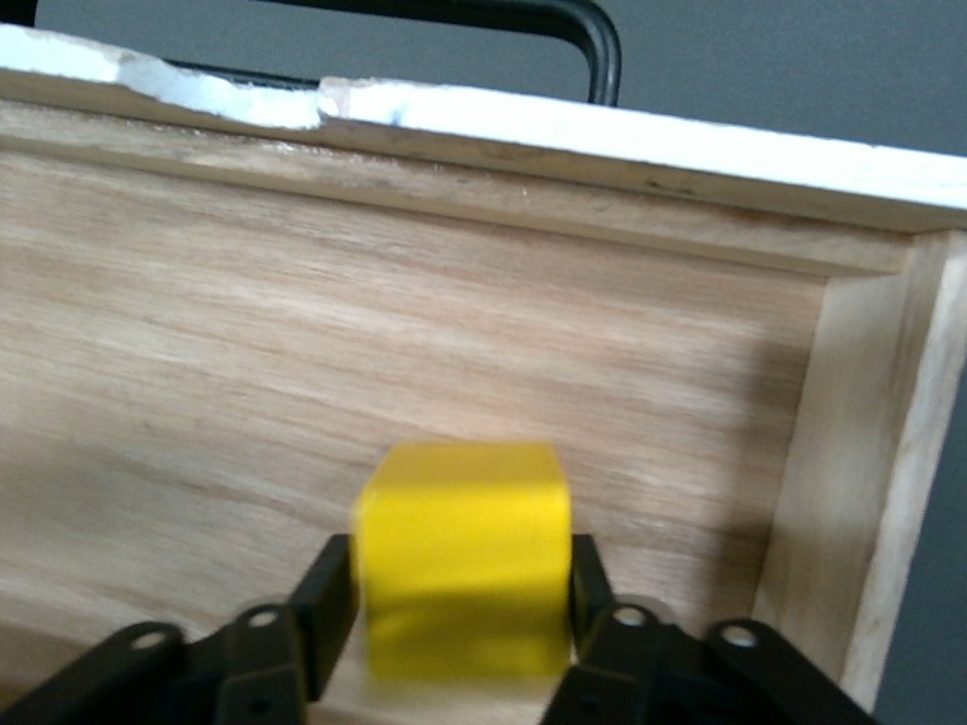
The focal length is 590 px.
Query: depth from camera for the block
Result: 5.3 in
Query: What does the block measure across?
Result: 2.0 in
